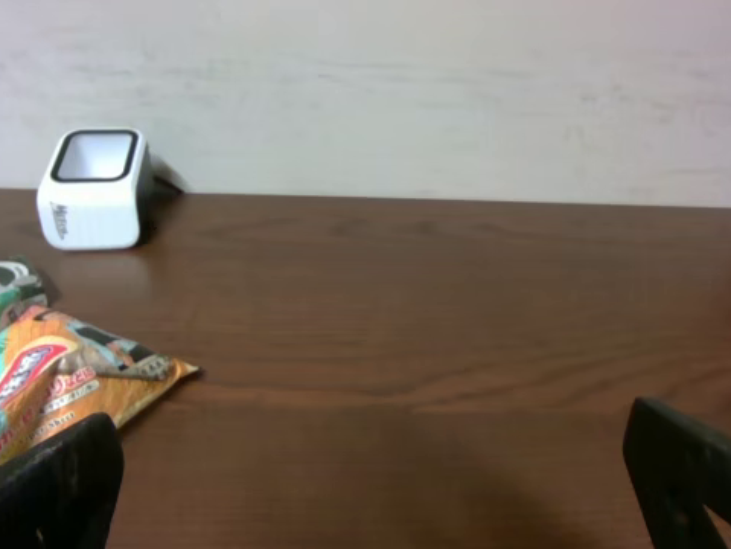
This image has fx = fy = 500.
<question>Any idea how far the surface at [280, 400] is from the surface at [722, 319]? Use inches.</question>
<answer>14.8</answer>
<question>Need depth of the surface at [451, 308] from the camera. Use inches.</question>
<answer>16.5</answer>
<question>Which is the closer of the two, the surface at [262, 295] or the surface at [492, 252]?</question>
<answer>surface at [262, 295]</answer>
